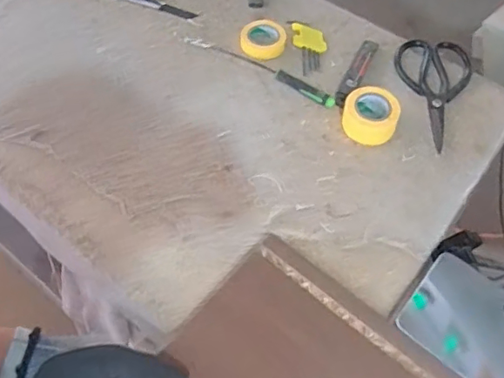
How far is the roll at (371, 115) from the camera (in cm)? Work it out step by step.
Edge pixels: (371, 85), (371, 146)
Physical span across the line of sight ~ 7.5 cm
Span in pixels = 146 - 85 = 61 px
Focal length ~ 570 px
Depth = focal length * physical span / span in pixels = 570 * 7.5 / 61 = 70.1 cm
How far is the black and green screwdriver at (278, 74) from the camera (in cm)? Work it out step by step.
Edge pixels: (191, 37), (335, 104)
Physical span across the line of sight ~ 21.3 cm
Span in pixels = sqrt((335 - 191)**2 + (104 - 37)**2) = 159 px
Depth = focal length * physical span / span in pixels = 570 * 21.3 / 159 = 76.4 cm
